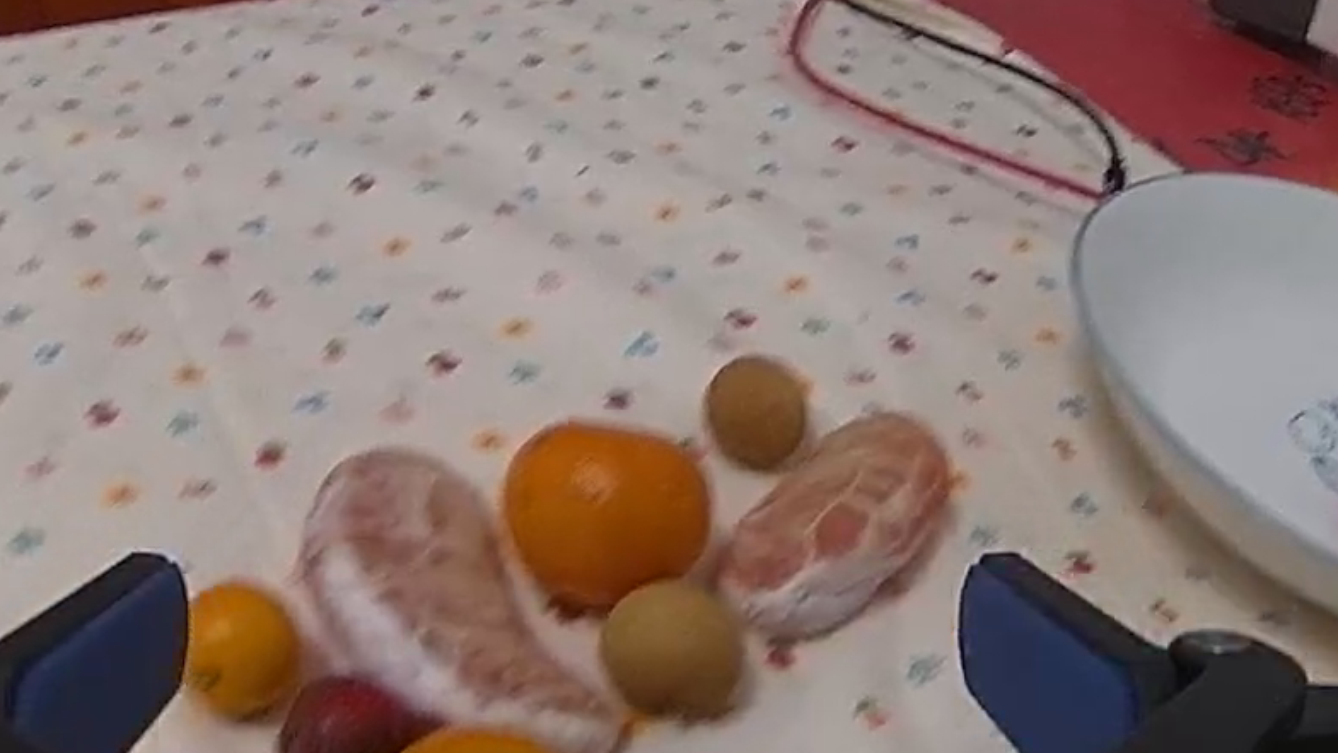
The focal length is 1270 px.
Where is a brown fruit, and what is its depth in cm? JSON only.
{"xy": [751, 408], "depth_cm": 30.3}
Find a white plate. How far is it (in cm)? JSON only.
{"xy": [1263, 323], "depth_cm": 37.0}
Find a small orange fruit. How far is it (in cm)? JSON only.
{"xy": [239, 632], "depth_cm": 22.5}
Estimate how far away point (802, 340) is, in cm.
35.7
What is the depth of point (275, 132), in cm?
42.1
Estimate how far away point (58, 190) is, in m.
0.386
